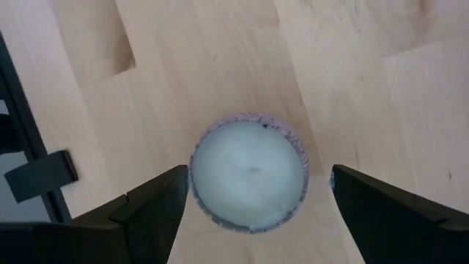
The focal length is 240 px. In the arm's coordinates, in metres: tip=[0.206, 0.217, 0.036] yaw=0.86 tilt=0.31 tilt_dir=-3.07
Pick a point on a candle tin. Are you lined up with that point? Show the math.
Candle tin: pixel (249, 172)
Where the gripper would land: (261, 168)
Error right in the image ≈ -0.007 m
Error up in the image ≈ -0.002 m
Image right, in the arm's axes = (cos(yaw), sin(yaw)) = (cos(0.86), sin(0.86)) = (0.652, 0.758)
Image up, in the arm's axes = (-sin(yaw), cos(yaw)) = (-0.758, 0.652)
Move = error right · image right + error up · image up = -0.007 · (0.652, 0.758) + (-0.002) · (-0.758, 0.652) = (-0.003, -0.007) m
New position = tip + move = (0.206, 0.217) + (-0.003, -0.007) = (0.203, 0.210) m
Length of the move = √((-0.003)² + (-0.007)²) = 0.008 m
Lined up (within 0.02 m)? 0.008 < 0.02, so yes
